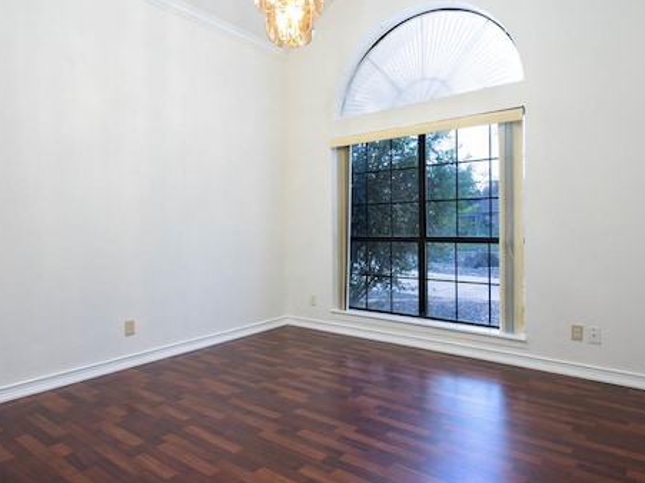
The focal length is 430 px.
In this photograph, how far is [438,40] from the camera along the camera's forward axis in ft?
12.9

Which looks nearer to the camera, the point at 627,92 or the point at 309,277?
the point at 627,92

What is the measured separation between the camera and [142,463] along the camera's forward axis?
2.02m

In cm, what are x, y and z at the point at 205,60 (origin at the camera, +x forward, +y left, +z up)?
(401, 112, 173)

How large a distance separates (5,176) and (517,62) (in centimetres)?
387

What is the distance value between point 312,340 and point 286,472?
228 cm

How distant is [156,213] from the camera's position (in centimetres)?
363

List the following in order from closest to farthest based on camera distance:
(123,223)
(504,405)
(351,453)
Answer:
(351,453) → (504,405) → (123,223)

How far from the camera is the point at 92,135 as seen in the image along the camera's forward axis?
10.5ft

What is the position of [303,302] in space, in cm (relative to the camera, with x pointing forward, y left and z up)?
(484, 22, -68)

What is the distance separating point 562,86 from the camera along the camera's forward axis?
3.17 metres

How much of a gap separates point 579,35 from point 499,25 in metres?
0.63

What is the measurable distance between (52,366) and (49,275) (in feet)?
2.14

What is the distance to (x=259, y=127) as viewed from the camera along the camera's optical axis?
4603mm

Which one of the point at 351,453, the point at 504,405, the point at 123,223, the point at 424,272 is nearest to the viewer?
the point at 351,453

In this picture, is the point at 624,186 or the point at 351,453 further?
the point at 624,186

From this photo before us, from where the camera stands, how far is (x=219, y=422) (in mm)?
2458

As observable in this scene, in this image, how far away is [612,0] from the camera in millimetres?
2964

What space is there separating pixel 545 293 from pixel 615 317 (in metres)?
0.45

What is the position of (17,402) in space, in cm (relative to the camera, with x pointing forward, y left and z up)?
(274, 198, -104)

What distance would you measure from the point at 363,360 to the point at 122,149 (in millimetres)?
2625

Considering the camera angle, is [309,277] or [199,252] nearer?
[199,252]

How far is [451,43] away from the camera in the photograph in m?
3.86
